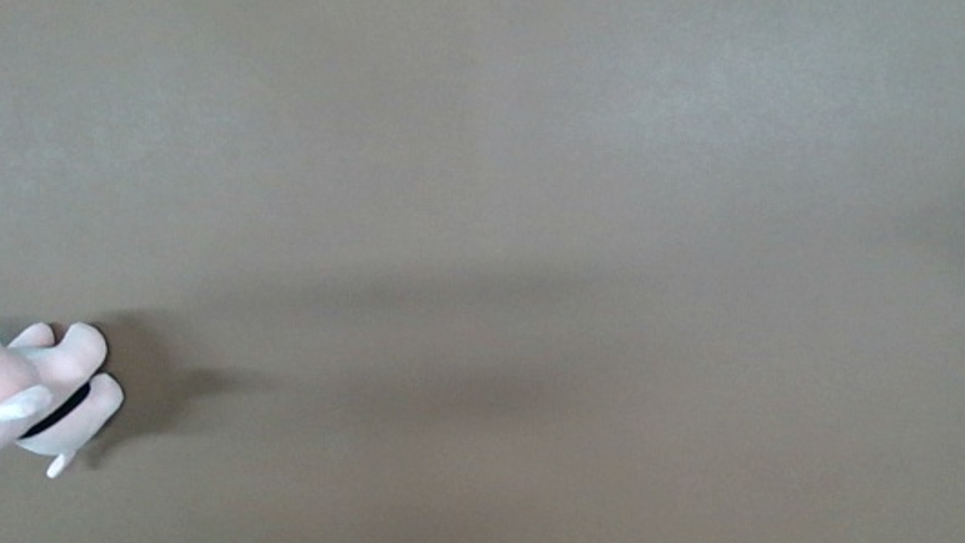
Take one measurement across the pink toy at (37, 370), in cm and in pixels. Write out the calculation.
Physical size ≈ 12.0 cm
Endpoints: (34, 450), (39, 323)
Apparent size = √((39 - 34)² + (450 - 323)²) = 127 px
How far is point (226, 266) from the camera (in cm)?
63.7
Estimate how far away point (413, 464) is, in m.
0.653
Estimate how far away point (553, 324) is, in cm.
61.6
